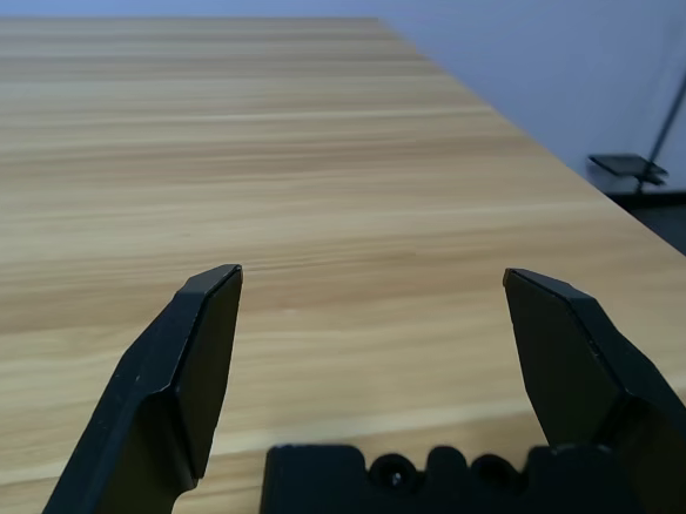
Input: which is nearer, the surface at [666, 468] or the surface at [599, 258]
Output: The surface at [666, 468]
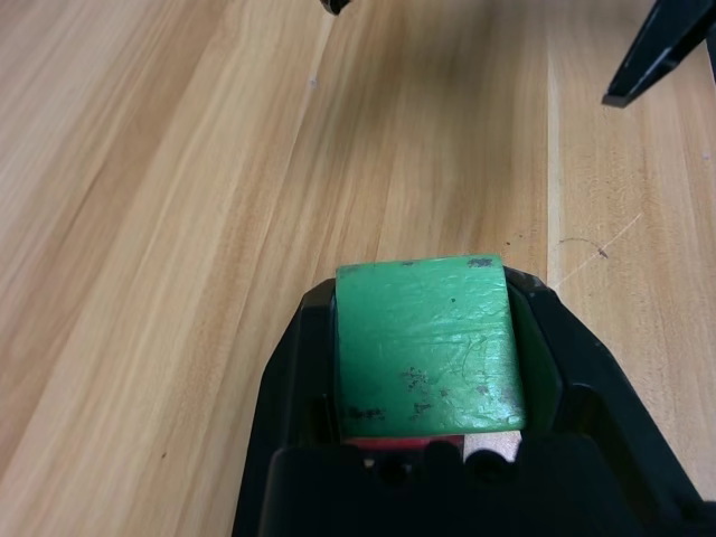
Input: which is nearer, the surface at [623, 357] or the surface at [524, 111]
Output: The surface at [623, 357]
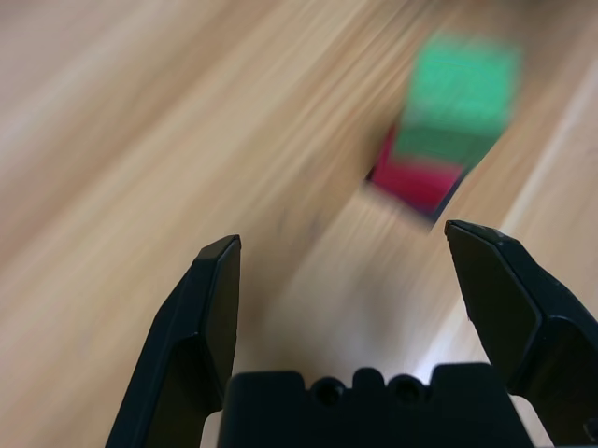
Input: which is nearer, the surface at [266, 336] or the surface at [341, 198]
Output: The surface at [266, 336]
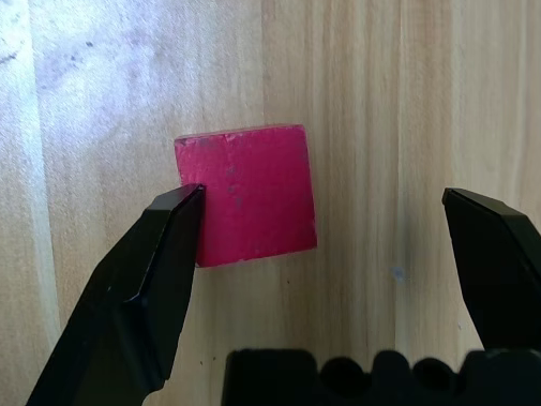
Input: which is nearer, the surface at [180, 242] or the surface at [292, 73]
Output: The surface at [180, 242]
